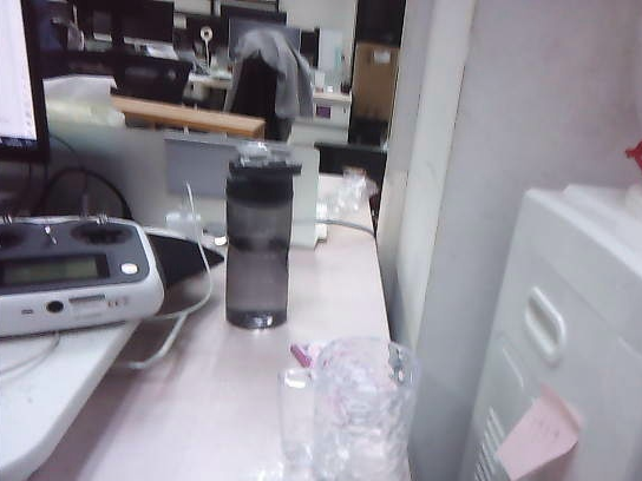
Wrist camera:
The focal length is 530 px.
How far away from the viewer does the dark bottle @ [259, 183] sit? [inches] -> 22.0 inches
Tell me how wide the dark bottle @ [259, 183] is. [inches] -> 2.6 inches
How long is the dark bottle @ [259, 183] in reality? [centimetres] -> 20.8 centimetres
